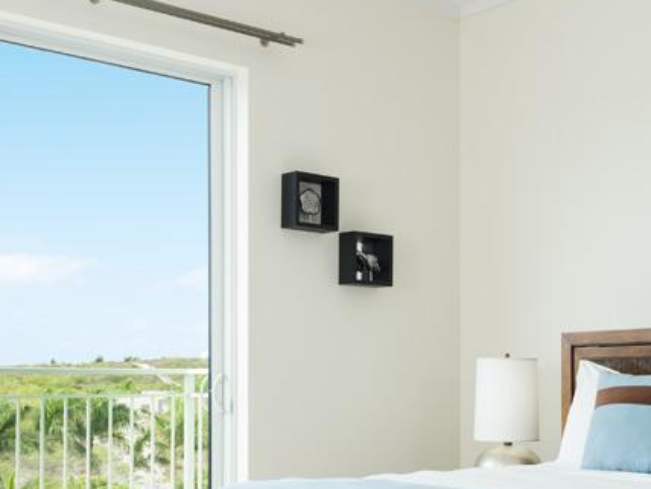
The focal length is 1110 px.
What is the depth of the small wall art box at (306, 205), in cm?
498.8
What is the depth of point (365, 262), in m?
5.227
